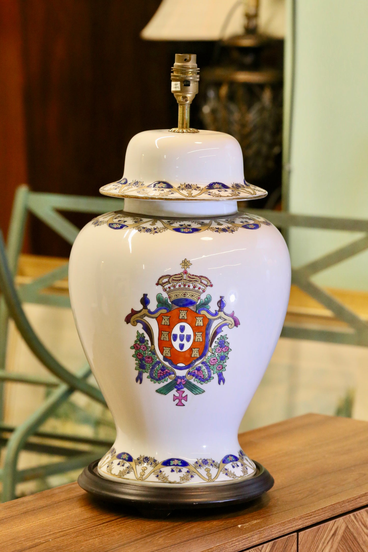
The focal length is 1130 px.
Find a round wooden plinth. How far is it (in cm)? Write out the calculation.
Position in the image: (174, 493)
Opposite edges: (79, 484), (268, 490)
Span in pixels = √((268 − 79)² + (490 − 484)²) = 189 px
True span ≈ 22.3 cm
Distance = focal length × true span ÷ span in pixels = 1130 × 22.3 ÷ 189 = 133.3 cm
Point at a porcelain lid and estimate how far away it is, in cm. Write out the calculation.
Position in the image: (182, 168)
Opposite edges: (100, 188), (265, 191)
Span in pixels = √((265 − 100)² + (191 − 188)²) = 165 px
True span ≈ 19.4 cm
Distance = focal length × true span ÷ span in pixels = 1130 × 19.4 ÷ 165 = 132.9 cm
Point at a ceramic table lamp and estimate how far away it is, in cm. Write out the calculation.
Position in the image: (178, 316)
Opposite edges: (175, 504), (185, 54)
Span in pixels = √((185 − 175)² + (504 − 54)²) = 450 px
True span ≈ 52.5 cm
Distance = focal length × true span ÷ span in pixels = 1130 × 52.5 ÷ 450 = 131.8 cm
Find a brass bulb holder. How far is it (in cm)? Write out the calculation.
Position in the image: (184, 88)
Opposite edges: (183, 132), (185, 53)
Span in pixels = √((185 − 183)² + (132 − 53)²) = 79 px
True span ≈ 9.4 cm
Distance = focal length × true span ÷ span in pixels = 1130 × 9.4 ÷ 79 = 134.5 cm
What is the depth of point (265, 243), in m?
1.32
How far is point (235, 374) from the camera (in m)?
1.32
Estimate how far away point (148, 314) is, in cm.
128.1
